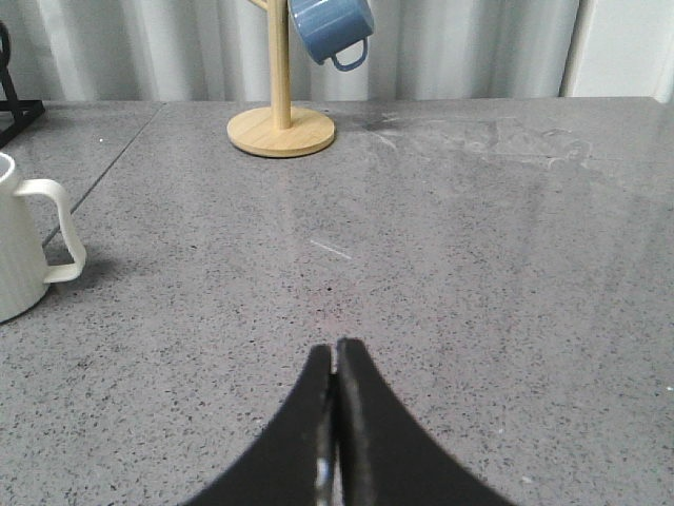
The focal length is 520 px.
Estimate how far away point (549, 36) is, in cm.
70.0
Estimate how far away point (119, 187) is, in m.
0.51
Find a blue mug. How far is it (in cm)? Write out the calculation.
Position in the image: (331, 25)
Endpoints: (300, 35), (368, 35)
Span in pixels = 368 - 300 = 68 px
Actual span ≈ 7.0 cm
Distance = focal length × actual span / span in pixels = 520 × 7.0 / 68 = 53.5 cm
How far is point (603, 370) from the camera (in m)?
0.32
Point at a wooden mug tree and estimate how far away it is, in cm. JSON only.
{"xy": [281, 131], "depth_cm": 59.8}
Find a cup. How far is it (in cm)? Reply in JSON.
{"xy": [26, 276], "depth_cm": 35.2}
